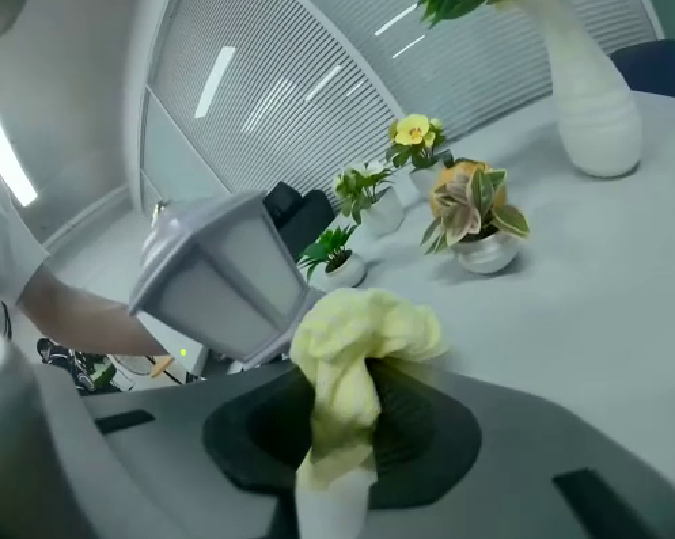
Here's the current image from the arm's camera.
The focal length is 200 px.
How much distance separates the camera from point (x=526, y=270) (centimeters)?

Approximately 13.6 centimeters.

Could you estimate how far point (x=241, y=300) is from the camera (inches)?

2.9 inches from the camera.

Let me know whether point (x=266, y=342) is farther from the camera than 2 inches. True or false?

True.

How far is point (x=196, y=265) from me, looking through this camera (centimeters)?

The camera is 6.2 centimeters from point (x=196, y=265).

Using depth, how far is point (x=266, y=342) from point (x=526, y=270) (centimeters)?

About 19.9 centimeters, straight-line.

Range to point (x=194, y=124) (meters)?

Somewhere near 0.959 meters.

